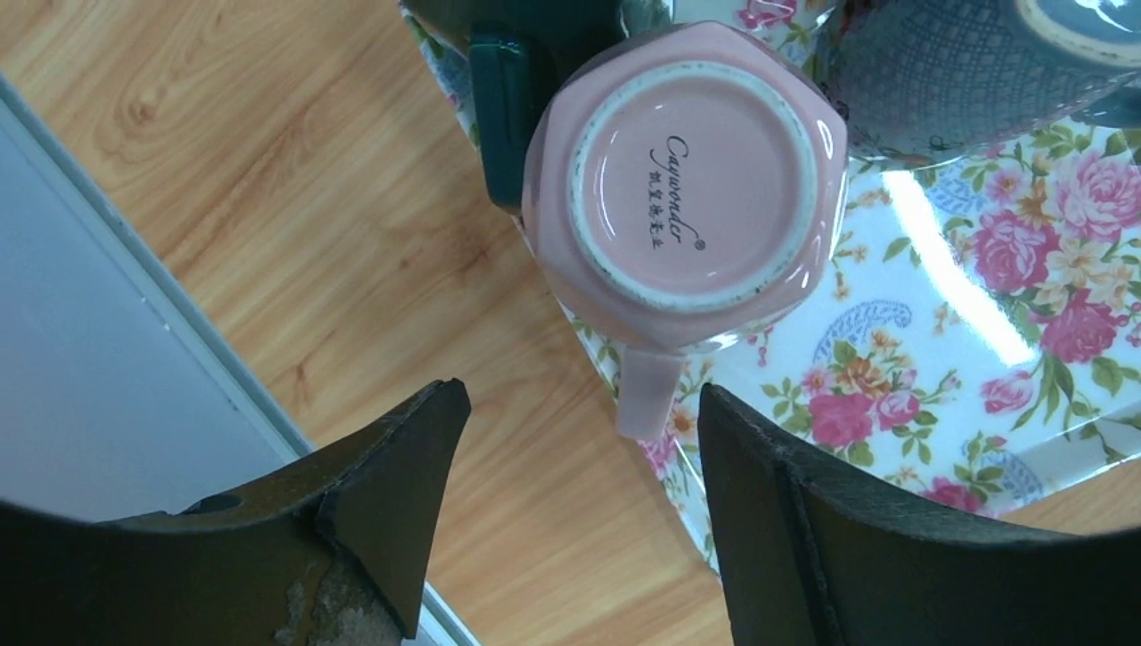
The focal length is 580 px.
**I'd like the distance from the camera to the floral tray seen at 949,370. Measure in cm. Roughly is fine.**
22 cm

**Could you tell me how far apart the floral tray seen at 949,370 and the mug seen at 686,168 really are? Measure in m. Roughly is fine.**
0.17 m

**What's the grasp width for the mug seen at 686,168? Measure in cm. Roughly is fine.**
6 cm

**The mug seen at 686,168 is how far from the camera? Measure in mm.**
112 mm

